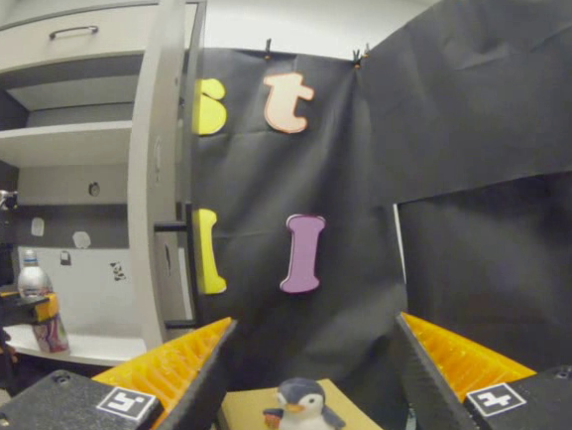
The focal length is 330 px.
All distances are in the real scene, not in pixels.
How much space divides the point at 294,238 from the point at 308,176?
259 millimetres

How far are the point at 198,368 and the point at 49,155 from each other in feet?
2.296

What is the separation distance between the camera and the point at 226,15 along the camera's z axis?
1.213 m

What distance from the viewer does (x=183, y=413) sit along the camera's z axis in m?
0.076

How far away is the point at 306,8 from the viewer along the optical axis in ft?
4.407

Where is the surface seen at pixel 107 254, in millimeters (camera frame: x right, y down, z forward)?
(-462, 122, 725)

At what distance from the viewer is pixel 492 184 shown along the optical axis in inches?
26.08

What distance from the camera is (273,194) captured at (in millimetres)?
1111

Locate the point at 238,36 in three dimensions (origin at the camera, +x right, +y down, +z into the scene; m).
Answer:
(-0.226, -0.887, 1.188)

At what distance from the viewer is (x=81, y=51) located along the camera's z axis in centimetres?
44.8

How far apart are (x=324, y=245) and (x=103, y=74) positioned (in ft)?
3.038

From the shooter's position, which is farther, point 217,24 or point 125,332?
point 217,24

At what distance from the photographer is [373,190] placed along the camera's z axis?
3.817 ft

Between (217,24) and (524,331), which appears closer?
(524,331)

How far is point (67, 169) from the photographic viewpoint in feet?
2.282

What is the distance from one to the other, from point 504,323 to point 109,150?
1.064m

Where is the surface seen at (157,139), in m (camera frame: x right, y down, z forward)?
(-0.129, -0.082, 0.288)

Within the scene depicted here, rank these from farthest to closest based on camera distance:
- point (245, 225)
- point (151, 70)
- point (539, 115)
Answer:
point (245, 225) → point (539, 115) → point (151, 70)

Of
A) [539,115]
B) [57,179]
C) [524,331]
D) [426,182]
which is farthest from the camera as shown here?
[426,182]

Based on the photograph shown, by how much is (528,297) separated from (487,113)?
0.540m

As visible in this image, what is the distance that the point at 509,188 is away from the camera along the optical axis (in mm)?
654

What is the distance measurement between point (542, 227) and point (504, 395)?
744 mm

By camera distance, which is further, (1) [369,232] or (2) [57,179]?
(1) [369,232]
